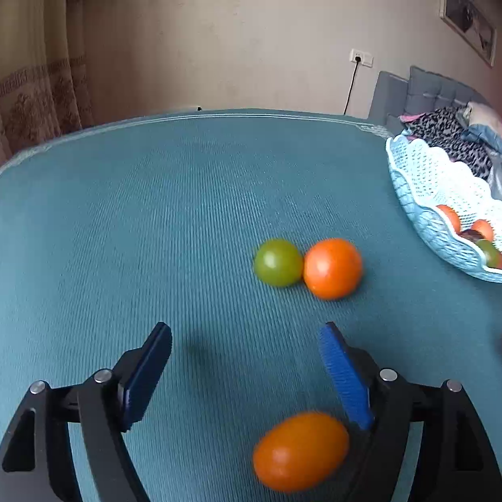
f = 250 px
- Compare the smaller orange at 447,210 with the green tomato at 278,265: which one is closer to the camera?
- The green tomato is the nearer one.
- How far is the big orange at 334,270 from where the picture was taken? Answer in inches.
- Looks like 5.4 inches.
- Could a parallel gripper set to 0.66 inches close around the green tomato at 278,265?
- No
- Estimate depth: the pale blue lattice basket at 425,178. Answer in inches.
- That's 9.7 inches.
